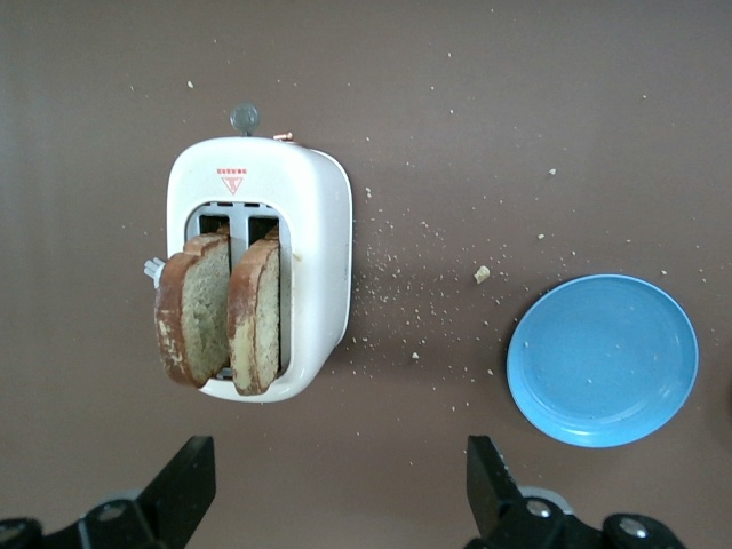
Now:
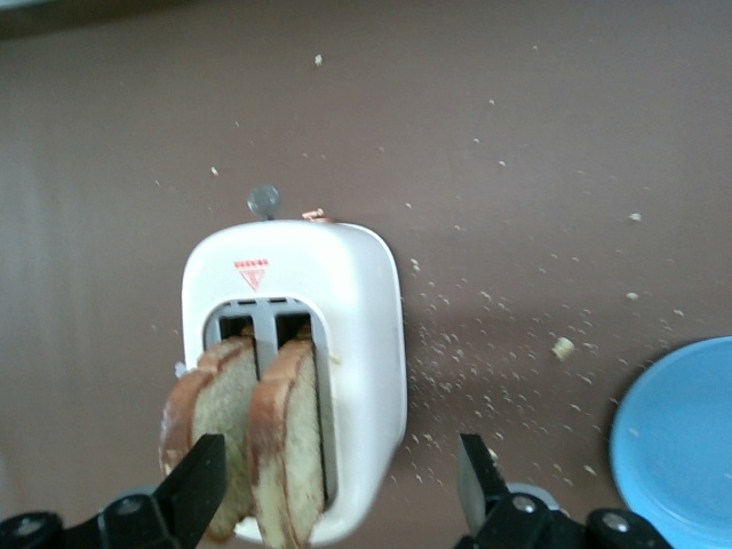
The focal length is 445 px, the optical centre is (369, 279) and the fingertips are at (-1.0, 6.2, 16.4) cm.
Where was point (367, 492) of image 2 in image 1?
[311, 372]
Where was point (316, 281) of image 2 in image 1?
[286, 193]
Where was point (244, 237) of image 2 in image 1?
[227, 148]
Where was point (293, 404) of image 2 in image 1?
[263, 284]
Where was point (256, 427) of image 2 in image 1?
[235, 295]
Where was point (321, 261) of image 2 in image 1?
[292, 175]
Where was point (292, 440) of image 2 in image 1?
[260, 313]
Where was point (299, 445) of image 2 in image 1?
[264, 319]
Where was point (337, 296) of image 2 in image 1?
[302, 208]
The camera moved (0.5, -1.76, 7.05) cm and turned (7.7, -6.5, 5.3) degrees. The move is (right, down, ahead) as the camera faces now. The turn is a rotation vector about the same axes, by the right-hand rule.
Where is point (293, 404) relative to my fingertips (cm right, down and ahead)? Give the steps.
In image 1: (263, 284)
Lens distortion: small
With the camera's turn undone = (263, 284) rotated by (-7.7, 6.5, -5.3) degrees = (318, 351)
Disparity in y = 351 − 404 = -53 px
Pixels from centre = 351 − 279 = 72 px
Depth = (focal length × move down − pixels from centre × move ahead) ÷ disparity = (445 × (-1.76) − 72 × 7.05) ÷ (-53) = (-783.2 − 507.6) ÷ (-53) = -1290.8 ÷ (-53) = 24.4 cm
Right of the camera = (x − centre x) × depth ÷ focal length = (293 − 369) × 24.4 ÷ 445 = -4.2 cm
Down from the camera = (y − centre y) × depth ÷ focal length = (404 − 279) × 24.4 ÷ 445 = 6.9 cm
Offset = (right, down, depth) − fingertips = (-4.2, 6.9, 24.4) − (-1.0, 6.2, 16.4) = (-3.2, 0.7, 8.0) cm
Would the fingertips close on that exact spot? no
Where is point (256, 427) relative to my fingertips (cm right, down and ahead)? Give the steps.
In image 1: (235, 295)
Lens distortion: small
With the camera's turn undone = (235, 295) rotated by (-7.7, 6.5, -5.3) degrees = (292, 364)
Disparity in y = 364 − 427 = -63 px
Pixels from centre = 364 − 279 = 85 px
Depth = (focal length × move down − pixels from centre × move ahead) ÷ disparity = (445 × (-1.76) − 85 × 7.05) ÷ (-63) = (-783.2 − 599.25) ÷ (-63) = -1382.45 ÷ (-63) = 21.9 cm
Right of the camera = (x − centre x) × depth ÷ focal length = (256 − 369) × 21.9 ÷ 445 = -5.6 cm
Down from the camera = (y − centre y) × depth ÷ focal length = (427 − 279) × 21.9 ÷ 445 = 7.3 cm
Offset = (right, down, depth) − fingertips = (-5.6, 7.3, 21.9) − (-1.0, 6.2, 16.4) = (-4.6, 1.1, 5.5) cm
Would the fingertips close on that exact spot? no
